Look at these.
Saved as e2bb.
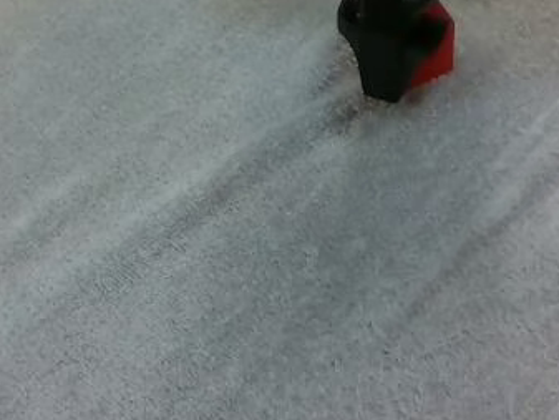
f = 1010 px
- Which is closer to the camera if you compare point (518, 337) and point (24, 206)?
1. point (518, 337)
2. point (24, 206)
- 1.
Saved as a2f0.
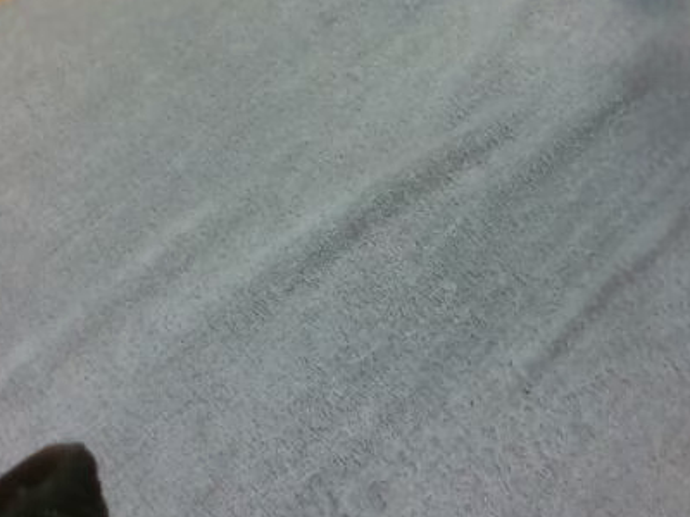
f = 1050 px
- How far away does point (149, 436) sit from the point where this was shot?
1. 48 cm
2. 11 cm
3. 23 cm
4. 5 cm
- 1.
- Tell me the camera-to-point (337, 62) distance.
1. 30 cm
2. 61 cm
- 2.
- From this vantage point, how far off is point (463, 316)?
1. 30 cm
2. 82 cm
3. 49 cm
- 3.
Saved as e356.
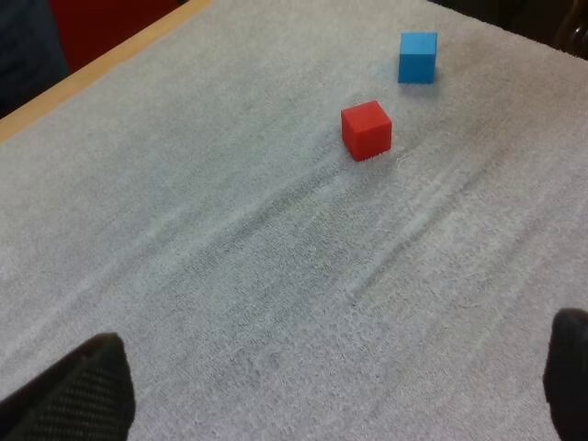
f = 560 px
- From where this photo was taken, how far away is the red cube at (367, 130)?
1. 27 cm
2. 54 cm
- 2.
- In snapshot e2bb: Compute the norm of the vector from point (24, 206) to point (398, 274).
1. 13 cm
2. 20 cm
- 2.
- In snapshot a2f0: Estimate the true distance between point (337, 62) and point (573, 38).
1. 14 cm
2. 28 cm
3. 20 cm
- 1.
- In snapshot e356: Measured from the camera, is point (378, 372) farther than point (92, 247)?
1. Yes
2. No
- 2.
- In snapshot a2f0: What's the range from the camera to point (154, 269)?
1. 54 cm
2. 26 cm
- 1.
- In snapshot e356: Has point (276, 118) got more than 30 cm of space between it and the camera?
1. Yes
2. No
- 1.
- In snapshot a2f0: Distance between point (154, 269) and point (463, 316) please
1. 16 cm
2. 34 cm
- 1.
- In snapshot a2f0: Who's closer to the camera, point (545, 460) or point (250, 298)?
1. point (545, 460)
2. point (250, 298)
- 1.
